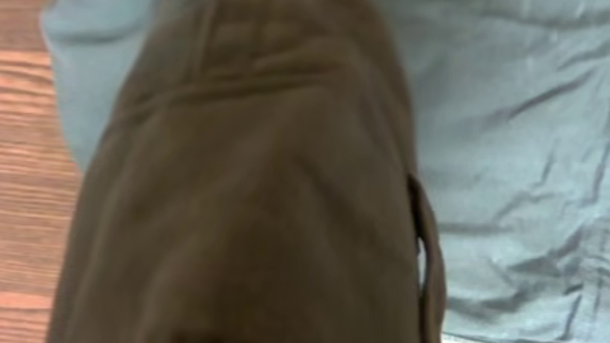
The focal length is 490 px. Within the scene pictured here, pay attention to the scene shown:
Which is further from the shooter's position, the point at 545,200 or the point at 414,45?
the point at 545,200

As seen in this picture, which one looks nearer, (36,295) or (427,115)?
(427,115)

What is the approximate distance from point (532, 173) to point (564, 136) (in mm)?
23

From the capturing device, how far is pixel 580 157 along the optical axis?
0.215 metres

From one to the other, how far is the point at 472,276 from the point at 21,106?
254mm

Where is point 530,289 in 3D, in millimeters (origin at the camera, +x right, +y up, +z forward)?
(123, -65, 258)

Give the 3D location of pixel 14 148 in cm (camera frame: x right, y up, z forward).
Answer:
(-15.7, 1.3, 28.6)

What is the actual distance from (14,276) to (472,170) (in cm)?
29.4

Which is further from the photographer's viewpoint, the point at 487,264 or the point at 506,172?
the point at 487,264

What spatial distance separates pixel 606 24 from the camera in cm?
18.6

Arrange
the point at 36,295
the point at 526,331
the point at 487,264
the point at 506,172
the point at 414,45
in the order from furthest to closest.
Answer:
the point at 36,295, the point at 526,331, the point at 487,264, the point at 506,172, the point at 414,45

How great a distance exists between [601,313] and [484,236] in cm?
8.6

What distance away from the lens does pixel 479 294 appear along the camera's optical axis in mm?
264

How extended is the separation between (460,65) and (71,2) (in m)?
0.178

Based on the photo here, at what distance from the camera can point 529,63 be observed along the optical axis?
0.659ft

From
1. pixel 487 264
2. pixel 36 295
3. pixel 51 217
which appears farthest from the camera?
pixel 36 295

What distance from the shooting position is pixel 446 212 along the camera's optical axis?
241 mm

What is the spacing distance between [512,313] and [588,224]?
0.069m

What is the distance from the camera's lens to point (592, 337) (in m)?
0.265

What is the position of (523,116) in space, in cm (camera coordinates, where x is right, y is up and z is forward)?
(9.9, 2.5, 21.2)

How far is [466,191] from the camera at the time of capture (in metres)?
0.234

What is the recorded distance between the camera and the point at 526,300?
0.858ft

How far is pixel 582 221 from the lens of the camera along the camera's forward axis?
0.231 meters
